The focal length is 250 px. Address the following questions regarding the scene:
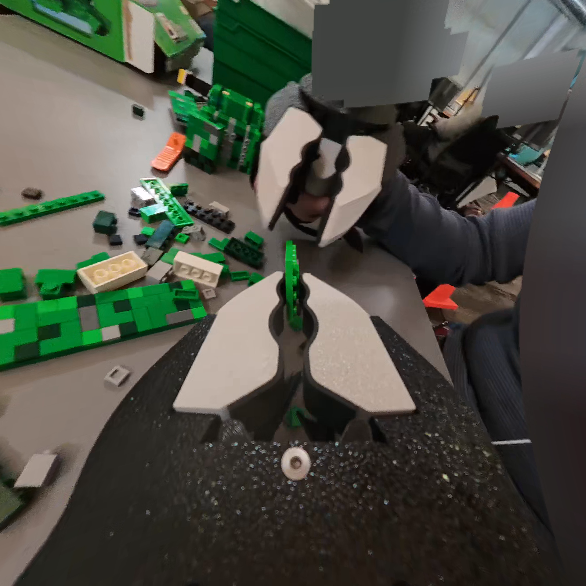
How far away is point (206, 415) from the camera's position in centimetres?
6.2

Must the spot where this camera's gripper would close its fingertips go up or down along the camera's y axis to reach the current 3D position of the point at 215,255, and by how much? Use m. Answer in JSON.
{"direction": "up", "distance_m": 0.021}

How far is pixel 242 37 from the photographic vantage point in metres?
0.353

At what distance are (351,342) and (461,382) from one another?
0.300m

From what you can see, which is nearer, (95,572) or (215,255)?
(95,572)

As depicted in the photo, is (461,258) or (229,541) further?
(461,258)

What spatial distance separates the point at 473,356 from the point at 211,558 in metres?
0.366

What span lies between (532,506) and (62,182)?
0.473 metres

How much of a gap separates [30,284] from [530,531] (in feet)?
0.720

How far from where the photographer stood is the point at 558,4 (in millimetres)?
3769

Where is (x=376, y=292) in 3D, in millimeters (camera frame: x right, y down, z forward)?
(92, 0, 271)

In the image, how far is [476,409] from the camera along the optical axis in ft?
0.905

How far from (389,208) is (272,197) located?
0.204m

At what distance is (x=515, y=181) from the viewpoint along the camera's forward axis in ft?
7.700

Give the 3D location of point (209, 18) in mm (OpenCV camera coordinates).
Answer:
(-315, -1037, 929)

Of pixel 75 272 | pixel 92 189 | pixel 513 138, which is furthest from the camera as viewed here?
pixel 513 138

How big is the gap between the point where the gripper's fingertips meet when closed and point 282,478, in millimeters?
106

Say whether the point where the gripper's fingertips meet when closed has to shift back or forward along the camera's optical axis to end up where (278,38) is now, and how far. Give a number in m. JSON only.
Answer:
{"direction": "forward", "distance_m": 0.208}

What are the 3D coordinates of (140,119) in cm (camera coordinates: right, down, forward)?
(-17.8, -20.3, 28.8)

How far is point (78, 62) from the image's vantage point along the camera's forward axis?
0.308 metres

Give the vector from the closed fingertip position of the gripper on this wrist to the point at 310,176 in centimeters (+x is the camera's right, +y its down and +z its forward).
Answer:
(1.4, -8.5, 5.5)

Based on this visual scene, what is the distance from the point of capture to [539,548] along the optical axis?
20.1 cm

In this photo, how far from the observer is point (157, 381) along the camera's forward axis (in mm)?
70

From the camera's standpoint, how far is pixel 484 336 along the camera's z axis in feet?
1.037

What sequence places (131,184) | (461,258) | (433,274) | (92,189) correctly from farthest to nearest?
(433,274) > (461,258) > (131,184) > (92,189)

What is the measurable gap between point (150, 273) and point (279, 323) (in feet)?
0.370

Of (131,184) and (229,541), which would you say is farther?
(131,184)
